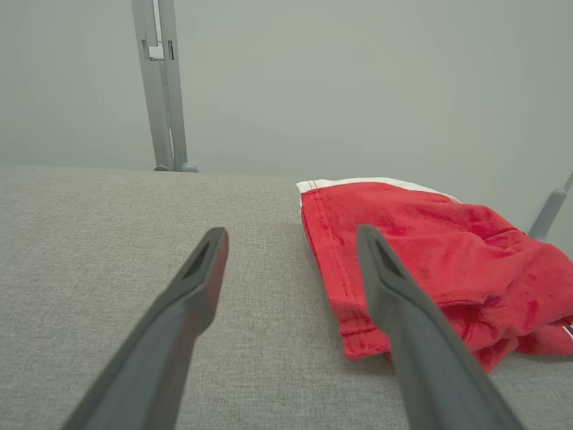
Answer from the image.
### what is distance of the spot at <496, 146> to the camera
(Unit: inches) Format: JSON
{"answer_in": 28.2}

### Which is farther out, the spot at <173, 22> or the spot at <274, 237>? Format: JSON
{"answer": "spot at <173, 22>"}

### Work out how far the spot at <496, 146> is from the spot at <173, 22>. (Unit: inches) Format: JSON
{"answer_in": 28.0}

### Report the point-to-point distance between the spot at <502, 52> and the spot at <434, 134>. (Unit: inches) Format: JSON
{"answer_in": 7.5}

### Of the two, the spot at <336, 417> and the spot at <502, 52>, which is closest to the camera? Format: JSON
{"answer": "spot at <336, 417>"}

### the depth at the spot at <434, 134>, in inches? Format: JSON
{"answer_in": 26.9}

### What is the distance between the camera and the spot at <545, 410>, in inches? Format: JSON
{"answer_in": 8.1}

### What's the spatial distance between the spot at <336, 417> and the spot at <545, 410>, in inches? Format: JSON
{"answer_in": 5.5}

